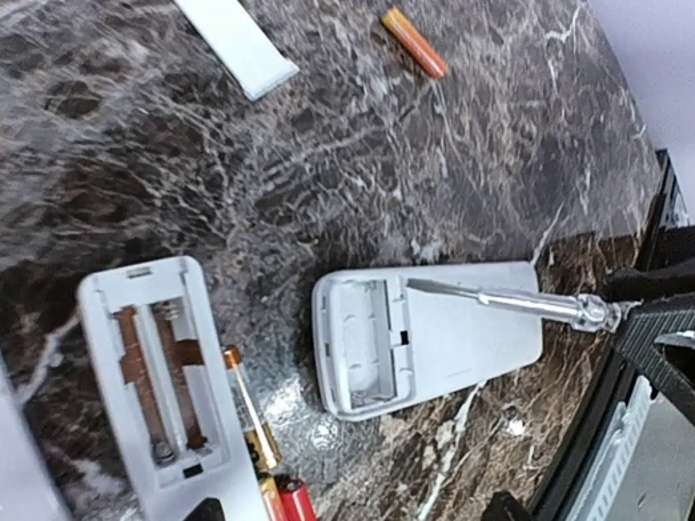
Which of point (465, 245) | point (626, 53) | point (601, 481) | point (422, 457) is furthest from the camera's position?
point (626, 53)

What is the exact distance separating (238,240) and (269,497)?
8.8 centimetres

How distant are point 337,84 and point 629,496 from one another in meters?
0.420

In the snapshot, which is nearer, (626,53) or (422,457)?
(422,457)

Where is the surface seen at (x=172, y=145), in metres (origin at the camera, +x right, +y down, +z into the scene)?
(-0.059, -0.039, 0.143)

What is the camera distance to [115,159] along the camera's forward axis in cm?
13.1

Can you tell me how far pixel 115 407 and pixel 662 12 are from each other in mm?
644

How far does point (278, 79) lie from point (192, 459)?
138 mm

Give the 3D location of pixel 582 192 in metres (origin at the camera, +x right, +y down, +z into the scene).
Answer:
(0.180, -0.053, 0.317)

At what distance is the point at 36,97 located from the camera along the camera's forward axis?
116mm

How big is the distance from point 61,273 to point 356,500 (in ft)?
0.451

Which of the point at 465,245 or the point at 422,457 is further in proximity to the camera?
the point at 465,245

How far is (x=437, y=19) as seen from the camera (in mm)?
238

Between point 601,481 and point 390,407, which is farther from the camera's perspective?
point 601,481

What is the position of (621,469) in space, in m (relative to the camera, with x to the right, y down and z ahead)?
(0.236, 0.178, 0.316)

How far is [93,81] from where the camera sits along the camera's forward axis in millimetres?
128

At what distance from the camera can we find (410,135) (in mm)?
210

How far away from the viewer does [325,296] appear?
15.9 cm

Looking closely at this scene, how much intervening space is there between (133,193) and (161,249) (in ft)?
0.066

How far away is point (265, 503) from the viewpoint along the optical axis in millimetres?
125

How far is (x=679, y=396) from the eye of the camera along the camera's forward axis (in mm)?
130

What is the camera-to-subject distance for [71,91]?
123 millimetres

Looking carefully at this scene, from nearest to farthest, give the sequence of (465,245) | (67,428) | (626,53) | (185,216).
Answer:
(67,428) → (185,216) → (465,245) → (626,53)
